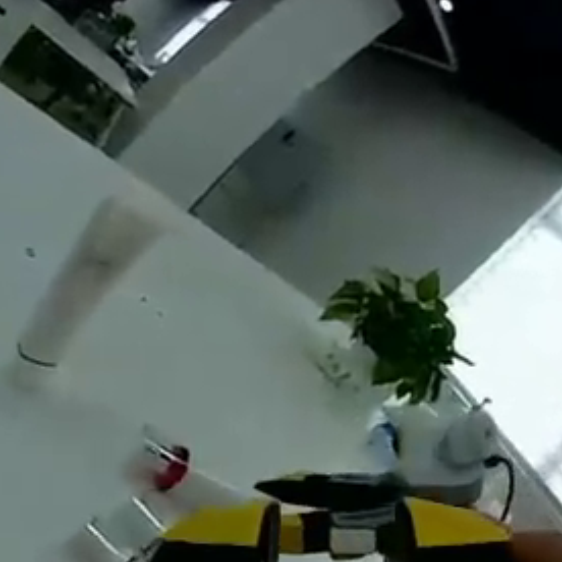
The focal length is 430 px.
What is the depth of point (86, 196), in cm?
67.4
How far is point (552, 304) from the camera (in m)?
2.331
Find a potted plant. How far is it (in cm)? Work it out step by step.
Position in the image: (396, 326)
Edges: (367, 279), (445, 378)
Span in pixels = sqrt((445 - 367)**2 + (378 - 279)**2) = 126 px
Actual span ~ 34.6 cm
Distance = focal length * actual span / span in pixels = 430 * 34.6 / 126 = 118.1 cm
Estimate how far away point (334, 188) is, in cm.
321.0
